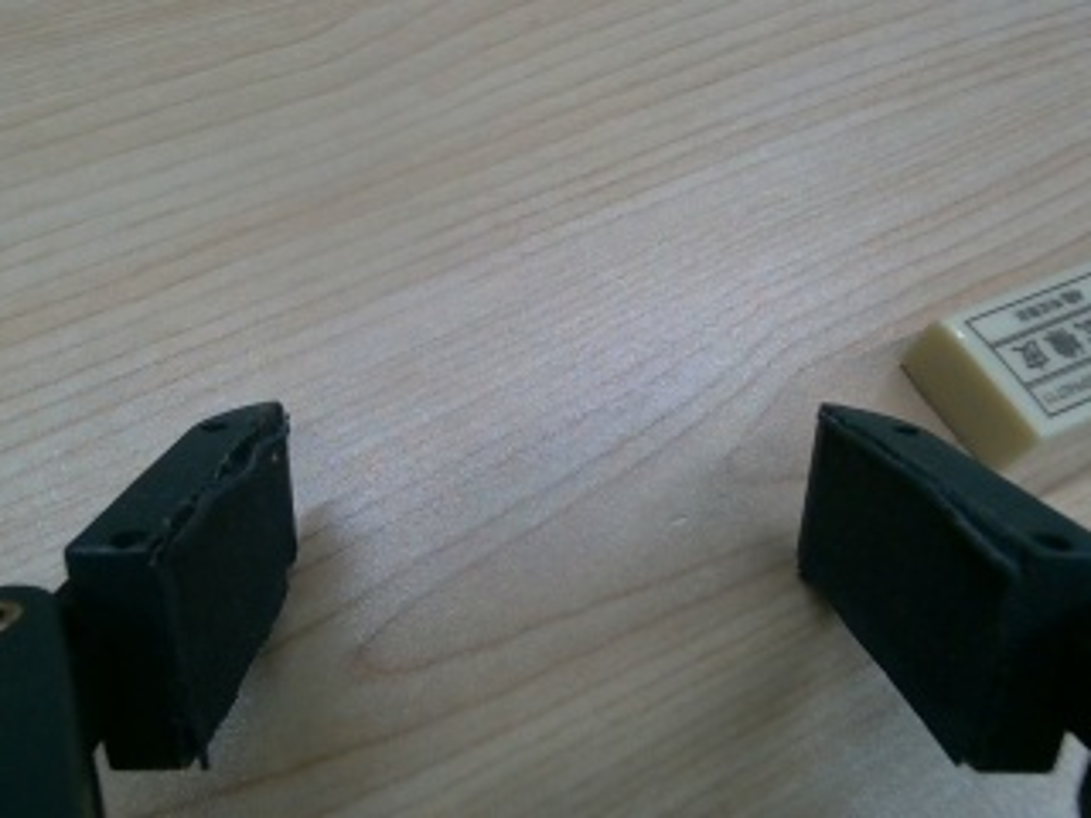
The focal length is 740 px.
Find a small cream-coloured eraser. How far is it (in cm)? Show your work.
Position in the image: (1031, 366)
Endpoints: (1017, 290), (1089, 433)
Size in the image = sqrt((1089 - 1017)^2 + (433 - 290)^2) = 160 px
True size ≈ 2.3 cm
Distance from the camera = focal length * true size / size in the image = 740 * 2.3 / 160 = 10.6 cm
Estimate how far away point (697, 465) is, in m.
0.113
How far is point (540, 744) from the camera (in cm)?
9.5
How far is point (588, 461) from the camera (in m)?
0.114
